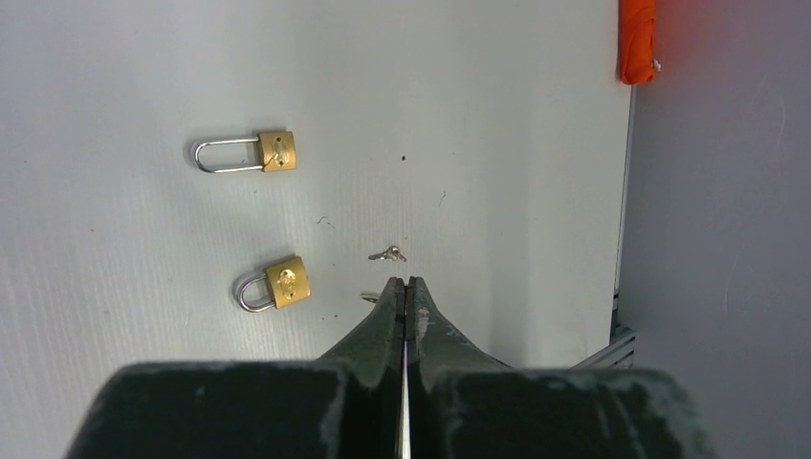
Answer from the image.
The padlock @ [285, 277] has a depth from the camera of 13 inches.
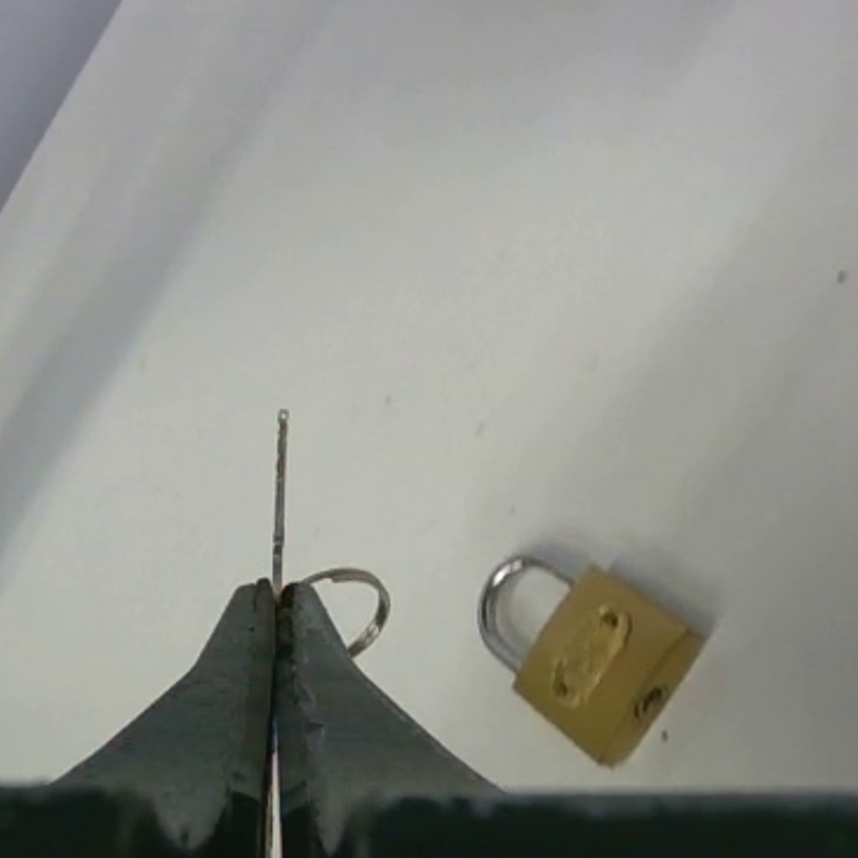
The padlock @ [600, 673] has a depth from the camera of 9 inches.
